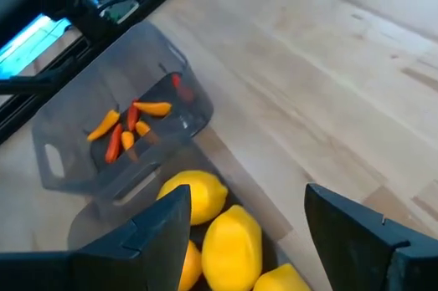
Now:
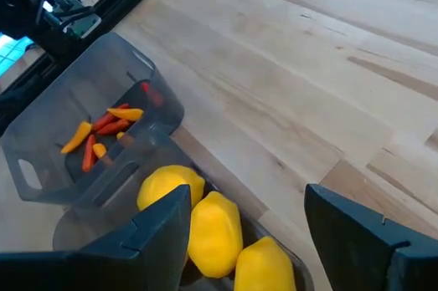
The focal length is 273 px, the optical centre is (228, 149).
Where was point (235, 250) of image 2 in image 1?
[253, 274]
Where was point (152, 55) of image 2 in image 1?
[187, 47]
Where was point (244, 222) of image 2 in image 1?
[265, 244]
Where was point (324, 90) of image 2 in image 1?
[371, 105]
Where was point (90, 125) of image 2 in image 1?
[118, 115]
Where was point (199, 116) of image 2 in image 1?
[229, 118]
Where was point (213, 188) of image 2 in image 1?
[236, 201]
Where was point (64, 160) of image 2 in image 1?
[89, 149]
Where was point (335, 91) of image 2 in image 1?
[384, 107]
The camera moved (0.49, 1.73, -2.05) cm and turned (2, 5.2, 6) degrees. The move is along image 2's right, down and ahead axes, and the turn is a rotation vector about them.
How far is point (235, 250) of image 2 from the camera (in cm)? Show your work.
Match in image 1: (253, 274)
Lens distortion: small
Corrected for the turn = (253, 274) rotated by (-2, -5.2, -6) degrees = (242, 283)
Parallax in y = 283 − 250 = 33 px
Pixels from centre = 283 − 149 = 134 px
Depth = (focal length × move down − pixels from centre × move ahead) ÷ parallax = (273 × 1.73 − 134 × (-2.05)) ÷ 33 = (472.29 − (-274.7)) ÷ 33 = 746.99 ÷ 33 = 22.6 cm
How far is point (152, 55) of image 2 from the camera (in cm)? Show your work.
Match in image 1: (187, 47)
Lens distortion: small
Corrected for the turn = (187, 47) rotated by (-2, -5.2, -6) degrees = (152, 62)
Parallax in y = 62 − 55 = 7 px, too small to triangulate
Depth ≈ 42.7 cm
